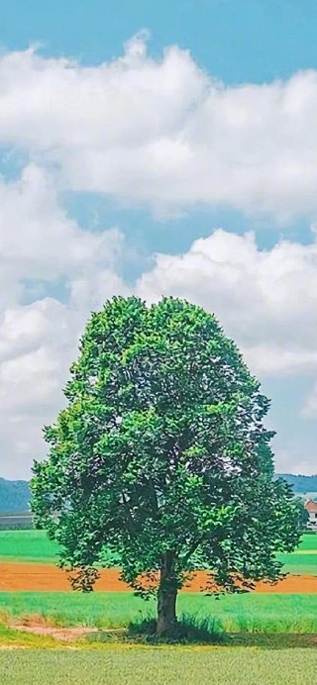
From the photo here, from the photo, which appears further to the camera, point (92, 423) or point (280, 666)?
point (92, 423)

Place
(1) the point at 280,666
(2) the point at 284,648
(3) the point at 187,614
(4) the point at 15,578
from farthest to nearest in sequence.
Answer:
(4) the point at 15,578 > (3) the point at 187,614 > (2) the point at 284,648 > (1) the point at 280,666

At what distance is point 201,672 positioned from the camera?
30.3 meters

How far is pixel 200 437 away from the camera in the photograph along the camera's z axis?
134ft

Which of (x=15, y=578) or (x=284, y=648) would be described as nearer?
(x=284, y=648)

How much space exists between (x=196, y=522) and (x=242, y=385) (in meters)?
6.34

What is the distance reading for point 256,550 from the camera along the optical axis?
41025 mm

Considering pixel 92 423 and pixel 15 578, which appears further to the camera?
pixel 15 578

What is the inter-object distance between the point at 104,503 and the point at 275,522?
7033mm

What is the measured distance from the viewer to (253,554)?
41107 millimetres

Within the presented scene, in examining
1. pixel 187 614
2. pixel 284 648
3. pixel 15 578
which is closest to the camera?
pixel 284 648

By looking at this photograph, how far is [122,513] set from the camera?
40906mm

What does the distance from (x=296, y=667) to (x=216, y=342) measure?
15175 mm

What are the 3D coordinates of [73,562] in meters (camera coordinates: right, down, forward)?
(-3.46, 9.05, 41.35)

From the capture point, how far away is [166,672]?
2975 cm

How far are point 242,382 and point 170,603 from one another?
970 centimetres

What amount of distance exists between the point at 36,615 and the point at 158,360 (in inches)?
591

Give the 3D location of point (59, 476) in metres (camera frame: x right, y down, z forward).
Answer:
(-4.02, 5.52, 41.41)

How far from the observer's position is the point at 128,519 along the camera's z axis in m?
40.9

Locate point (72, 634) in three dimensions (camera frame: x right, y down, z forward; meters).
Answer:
(-3.71, 12.70, 43.79)

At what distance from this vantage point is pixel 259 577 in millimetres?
41596

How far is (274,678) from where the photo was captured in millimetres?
28548

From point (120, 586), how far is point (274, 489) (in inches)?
1453
